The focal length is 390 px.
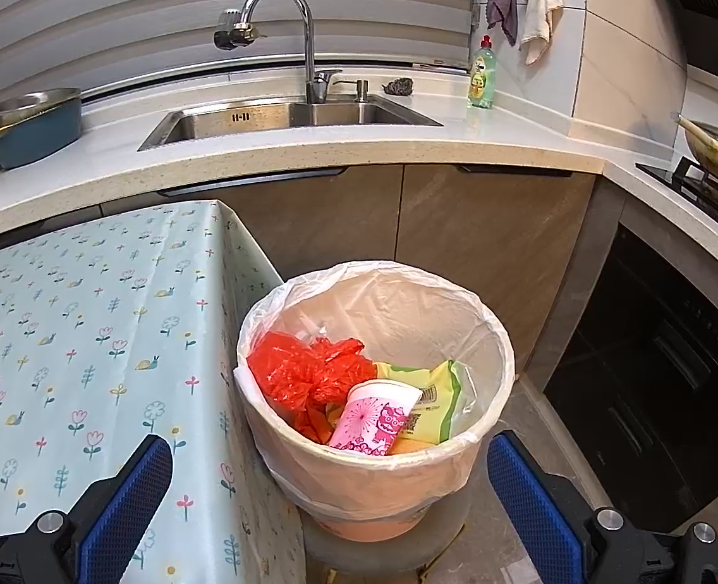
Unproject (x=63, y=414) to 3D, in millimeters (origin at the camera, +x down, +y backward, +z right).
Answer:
(91, -231, -230)

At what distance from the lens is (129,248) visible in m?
0.432

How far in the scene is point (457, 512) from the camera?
0.479m

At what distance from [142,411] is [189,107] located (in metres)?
0.970

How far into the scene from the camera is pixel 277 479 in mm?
341

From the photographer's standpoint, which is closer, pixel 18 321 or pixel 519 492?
pixel 519 492

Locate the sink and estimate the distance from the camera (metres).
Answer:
[290, 116], 0.977 metres

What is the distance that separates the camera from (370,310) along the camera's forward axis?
468 millimetres

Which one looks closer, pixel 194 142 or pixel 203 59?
pixel 194 142

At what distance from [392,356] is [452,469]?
0.696ft

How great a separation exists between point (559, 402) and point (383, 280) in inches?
34.95

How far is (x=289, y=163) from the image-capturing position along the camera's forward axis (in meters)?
0.573

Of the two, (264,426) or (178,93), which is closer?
(264,426)

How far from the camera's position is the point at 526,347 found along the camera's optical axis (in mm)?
1094

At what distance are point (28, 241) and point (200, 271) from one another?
0.392 meters

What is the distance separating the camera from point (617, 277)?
0.782 m

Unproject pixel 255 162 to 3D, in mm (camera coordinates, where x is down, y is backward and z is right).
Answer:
(-198, -556, -153)

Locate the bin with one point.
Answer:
(375,360)

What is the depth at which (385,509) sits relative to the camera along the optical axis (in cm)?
31.6
